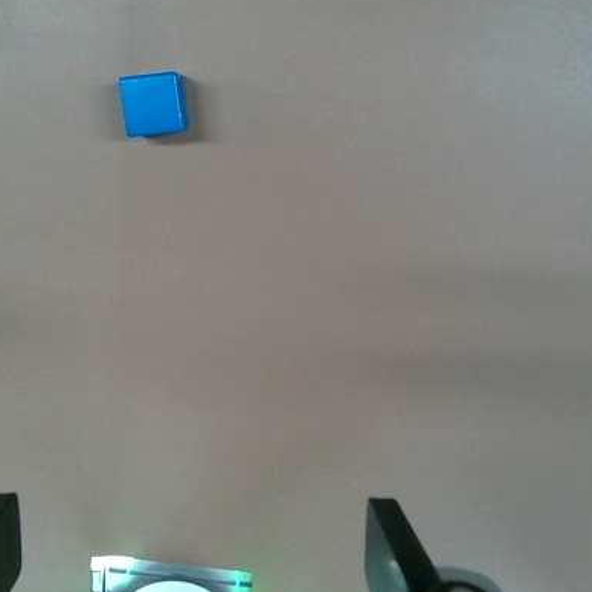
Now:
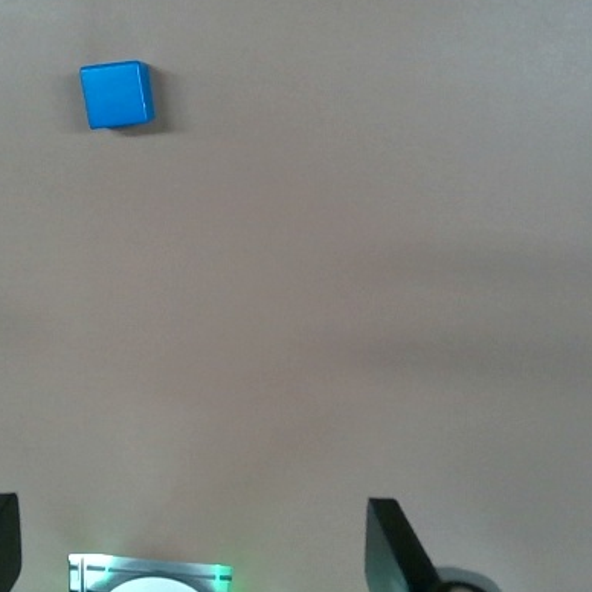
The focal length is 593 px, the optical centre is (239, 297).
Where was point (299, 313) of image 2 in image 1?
[326, 321]
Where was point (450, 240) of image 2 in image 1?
[477, 251]
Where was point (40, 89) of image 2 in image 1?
[79, 98]
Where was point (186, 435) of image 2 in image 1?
[211, 440]
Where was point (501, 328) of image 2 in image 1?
[526, 340]
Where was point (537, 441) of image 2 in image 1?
[562, 455]
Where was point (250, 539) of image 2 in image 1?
[272, 546]
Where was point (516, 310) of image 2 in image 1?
[542, 322]
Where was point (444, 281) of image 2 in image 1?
[470, 292]
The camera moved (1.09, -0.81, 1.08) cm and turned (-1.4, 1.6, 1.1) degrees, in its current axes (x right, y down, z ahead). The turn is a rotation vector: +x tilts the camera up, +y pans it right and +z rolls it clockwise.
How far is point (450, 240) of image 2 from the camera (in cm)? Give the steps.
Match in image 1: (477, 251)
Lens distortion: small
Without the rotation = (477, 251) rotated by (1.4, -1.6, -1.1) degrees = (457, 233)
Shift in x = 457 - 450 = 7 px, too small to triangulate
Depth ≈ 57.3 cm
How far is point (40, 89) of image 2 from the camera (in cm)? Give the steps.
Match in image 1: (79, 98)
Lens distortion: small
Without the rotation = (79, 98) rotated by (1.4, -1.6, -1.1) degrees = (56, 83)
Shift in x = 56 - 40 = 16 px
Pixels from centre = 56 - 239 = -183 px
Depth = (focal length · move right - pixels from centre · move ahead) / shift = (593 · 1.09 - (-183) · 1.08) / 16 = (646.37 - (-197.64)) / 16 = 844.01 / 16 = 52.8 cm
